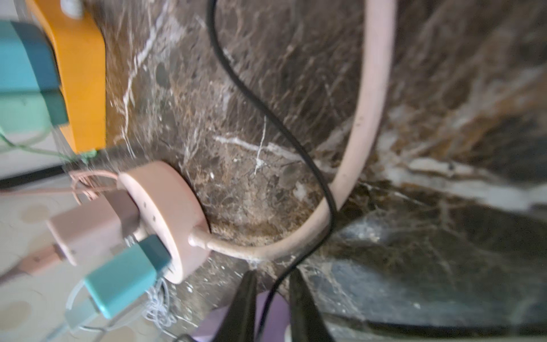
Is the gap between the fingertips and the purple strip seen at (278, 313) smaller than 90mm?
yes
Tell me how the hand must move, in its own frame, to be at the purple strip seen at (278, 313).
right by 5mm; down by 46mm; forward by 9mm
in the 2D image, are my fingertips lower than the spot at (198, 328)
no
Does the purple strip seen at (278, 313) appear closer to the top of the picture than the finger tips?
no
